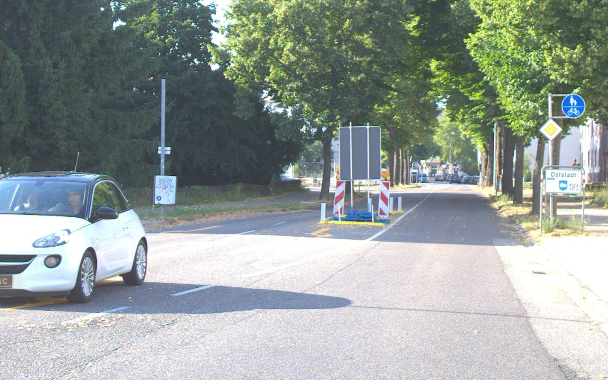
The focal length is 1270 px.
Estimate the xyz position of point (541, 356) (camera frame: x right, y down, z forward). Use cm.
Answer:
(207, 144, 1111)

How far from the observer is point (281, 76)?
5846 cm

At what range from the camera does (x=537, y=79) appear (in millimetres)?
33263

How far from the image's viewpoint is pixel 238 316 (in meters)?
13.4

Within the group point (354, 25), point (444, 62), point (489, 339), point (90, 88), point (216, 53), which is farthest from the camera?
point (444, 62)

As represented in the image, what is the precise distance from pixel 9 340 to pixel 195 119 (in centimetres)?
5411

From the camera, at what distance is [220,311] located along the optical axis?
1370cm

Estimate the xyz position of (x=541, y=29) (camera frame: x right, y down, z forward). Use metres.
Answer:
(5.97, -4.00, 32.03)

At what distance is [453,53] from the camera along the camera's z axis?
72.3 meters

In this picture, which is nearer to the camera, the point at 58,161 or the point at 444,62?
the point at 58,161

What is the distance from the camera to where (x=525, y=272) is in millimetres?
21561

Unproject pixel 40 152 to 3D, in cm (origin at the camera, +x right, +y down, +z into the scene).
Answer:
(-920, -130, 4427)

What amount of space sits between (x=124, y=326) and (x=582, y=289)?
821 cm

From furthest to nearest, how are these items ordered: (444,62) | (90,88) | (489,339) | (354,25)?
(444,62) > (354,25) > (90,88) > (489,339)

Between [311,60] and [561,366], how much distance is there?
141 ft

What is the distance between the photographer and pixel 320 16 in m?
52.6

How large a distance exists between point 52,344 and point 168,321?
1.94m

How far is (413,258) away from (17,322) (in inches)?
474

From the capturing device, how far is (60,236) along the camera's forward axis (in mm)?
13907

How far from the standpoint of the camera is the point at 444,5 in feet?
215

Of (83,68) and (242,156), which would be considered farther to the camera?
(242,156)

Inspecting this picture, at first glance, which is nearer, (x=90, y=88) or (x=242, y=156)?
(x=90, y=88)

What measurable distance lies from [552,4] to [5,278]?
20.7 metres
